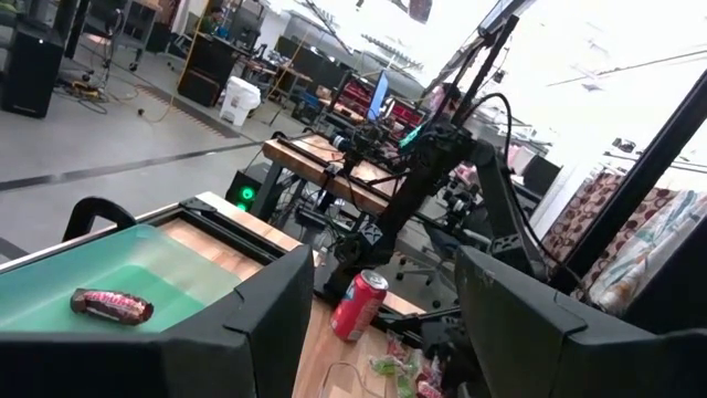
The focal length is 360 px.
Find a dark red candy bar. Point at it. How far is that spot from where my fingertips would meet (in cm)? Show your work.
Where the fingertips would meet: pixel (388, 264), depth ≈ 11.0 cm
Dark red candy bar: pixel (118, 307), depth ≈ 44.0 cm
Ahead = object depth − fingertip depth = 44.0 − 11.0 = 33.0 cm
Right of the fingertips ≈ -30.4 cm
Down from the fingertips ≈ 11.2 cm
Straight-line distance = √(ahead² + right² + down²) = √(33.0² + (-30.4)² + 11.2²) = 46.2 cm
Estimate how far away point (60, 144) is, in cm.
251.1
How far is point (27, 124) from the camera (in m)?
2.522
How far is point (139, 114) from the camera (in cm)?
379.0
